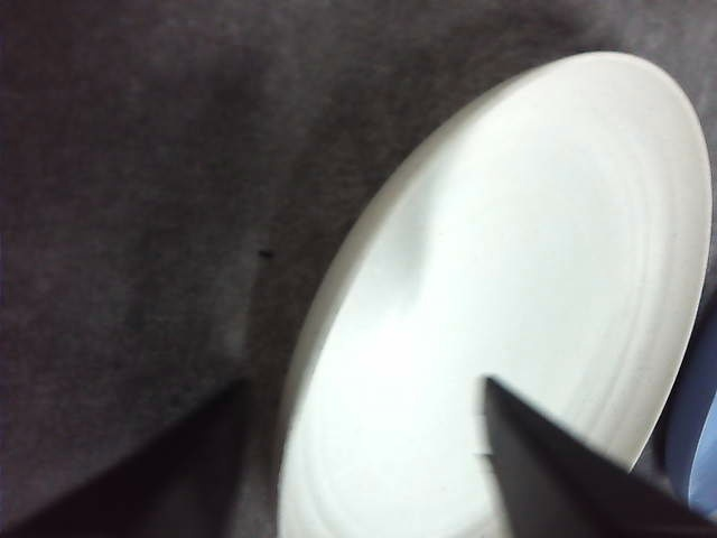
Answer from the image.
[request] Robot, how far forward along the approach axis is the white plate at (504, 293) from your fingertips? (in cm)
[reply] Around 5.8cm forward.
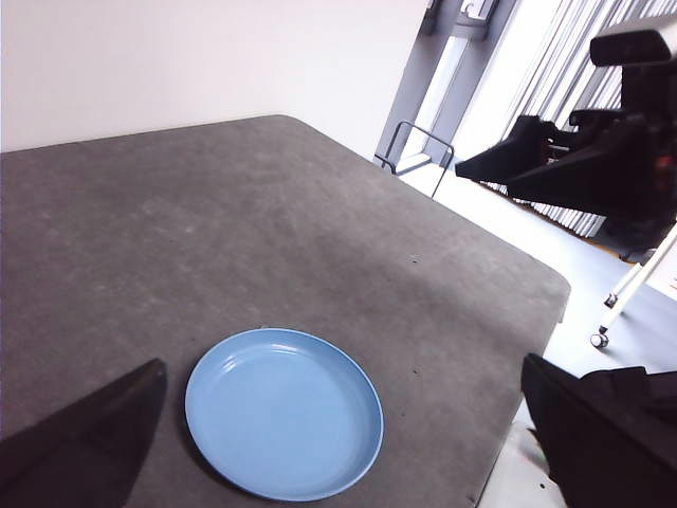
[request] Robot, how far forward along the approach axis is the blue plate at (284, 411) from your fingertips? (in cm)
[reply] Around 30.1cm forward.
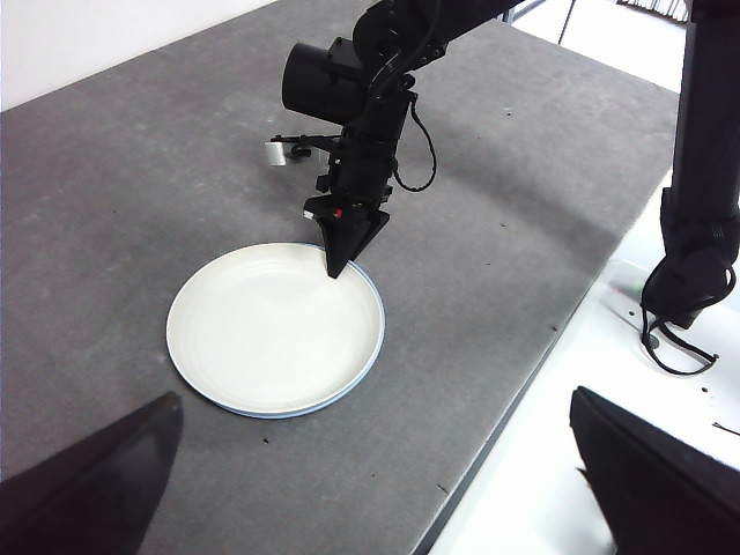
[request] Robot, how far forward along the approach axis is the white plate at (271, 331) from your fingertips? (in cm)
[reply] Around 37.6cm forward.
